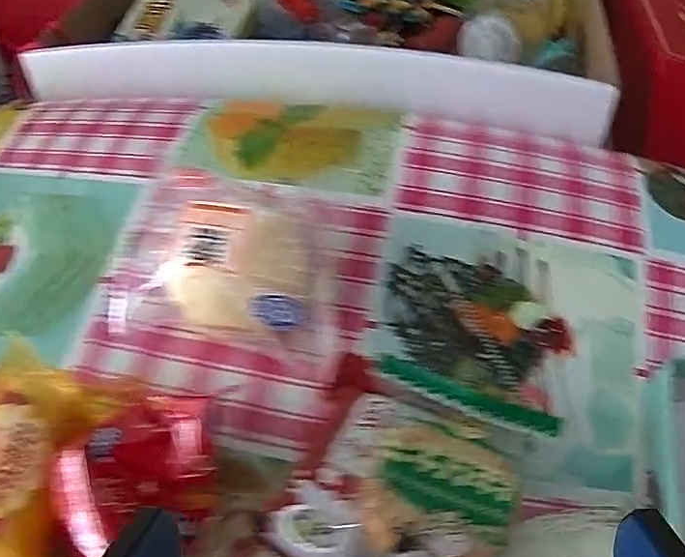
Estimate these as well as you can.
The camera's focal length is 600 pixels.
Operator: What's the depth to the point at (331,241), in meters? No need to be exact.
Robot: 0.28
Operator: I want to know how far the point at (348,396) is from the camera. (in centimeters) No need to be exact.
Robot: 21
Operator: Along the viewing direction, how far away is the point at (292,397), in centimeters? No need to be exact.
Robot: 24
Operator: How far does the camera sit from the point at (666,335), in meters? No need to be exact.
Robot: 0.24
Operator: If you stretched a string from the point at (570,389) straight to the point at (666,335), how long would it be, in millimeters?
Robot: 58
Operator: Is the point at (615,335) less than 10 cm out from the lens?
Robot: Nope
